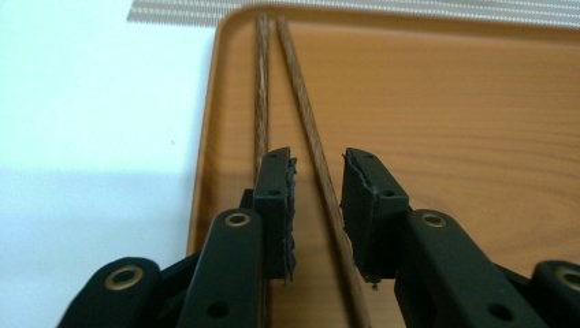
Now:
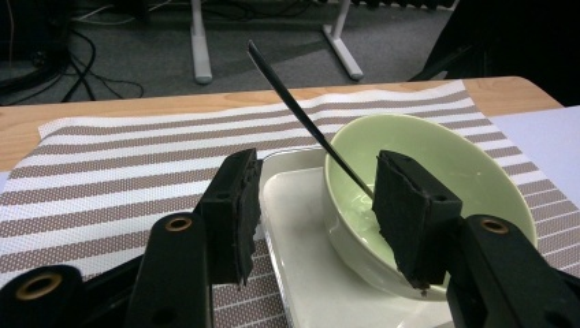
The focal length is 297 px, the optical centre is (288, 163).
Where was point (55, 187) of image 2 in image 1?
out of view
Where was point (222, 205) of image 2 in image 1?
on the gripper
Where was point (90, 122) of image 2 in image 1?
out of view
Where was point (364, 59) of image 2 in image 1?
out of view
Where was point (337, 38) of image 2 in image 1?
out of view
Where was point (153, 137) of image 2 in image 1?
out of view
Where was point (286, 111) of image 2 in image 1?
out of view
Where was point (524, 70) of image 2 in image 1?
out of view
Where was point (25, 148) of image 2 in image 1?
out of view
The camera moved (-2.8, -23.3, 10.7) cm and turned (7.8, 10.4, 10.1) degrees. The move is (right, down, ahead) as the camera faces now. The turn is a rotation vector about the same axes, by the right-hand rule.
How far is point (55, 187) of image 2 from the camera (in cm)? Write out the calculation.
Match in image 1: out of view, so can't triangulate
Depth: about 20.3 cm
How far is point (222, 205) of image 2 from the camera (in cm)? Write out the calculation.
Match in image 1: it moves with the camera, so can't triangulate
Depth: about 7.3 cm
